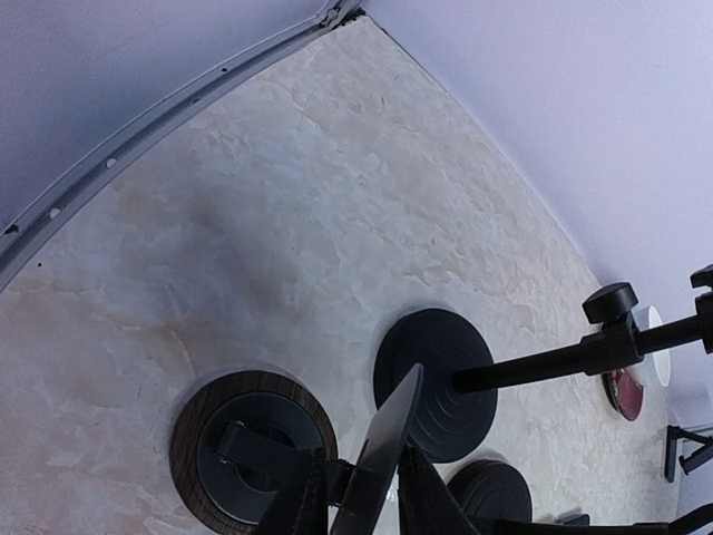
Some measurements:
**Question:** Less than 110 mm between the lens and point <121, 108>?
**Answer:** nope

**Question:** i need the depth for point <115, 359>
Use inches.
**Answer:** It's roughly 6.5 in from the lens.

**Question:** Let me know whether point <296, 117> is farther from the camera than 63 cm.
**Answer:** nope

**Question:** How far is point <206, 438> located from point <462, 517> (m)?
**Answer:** Roughly 0.149 m in a straight line.

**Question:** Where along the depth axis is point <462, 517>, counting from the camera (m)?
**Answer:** Close to 0.061 m.

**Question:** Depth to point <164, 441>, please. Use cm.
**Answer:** 16.5 cm, roughly.

